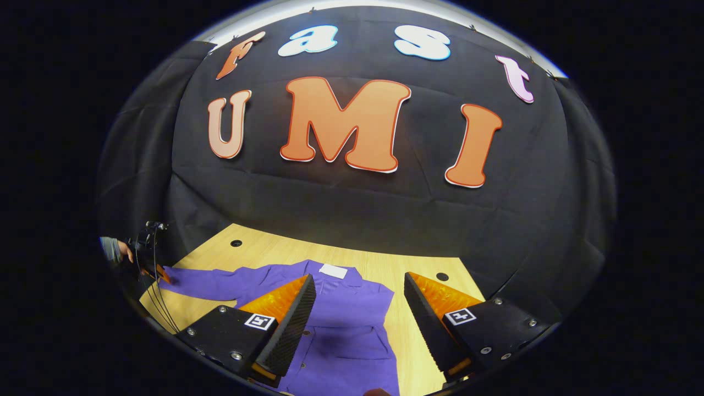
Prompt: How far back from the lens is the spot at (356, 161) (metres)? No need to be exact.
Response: 0.49

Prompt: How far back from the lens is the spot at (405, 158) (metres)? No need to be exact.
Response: 0.47

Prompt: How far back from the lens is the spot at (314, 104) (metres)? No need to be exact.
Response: 0.40

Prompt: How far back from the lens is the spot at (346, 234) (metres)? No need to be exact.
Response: 0.66

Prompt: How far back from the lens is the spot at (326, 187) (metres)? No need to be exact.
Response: 0.55

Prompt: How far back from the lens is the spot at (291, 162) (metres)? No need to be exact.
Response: 0.51

